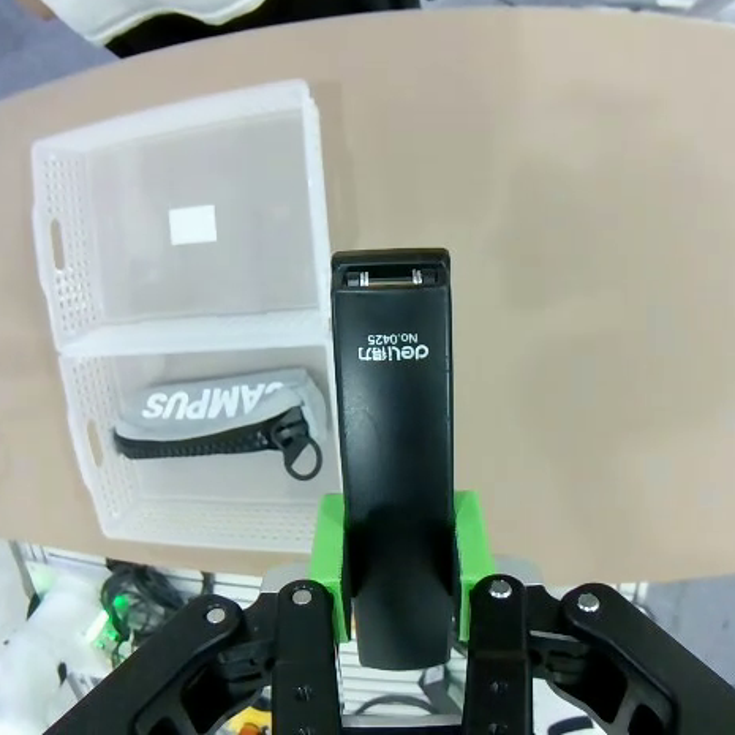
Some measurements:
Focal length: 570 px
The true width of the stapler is 24 mm.
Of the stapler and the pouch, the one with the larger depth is the pouch.
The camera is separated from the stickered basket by 516 mm.
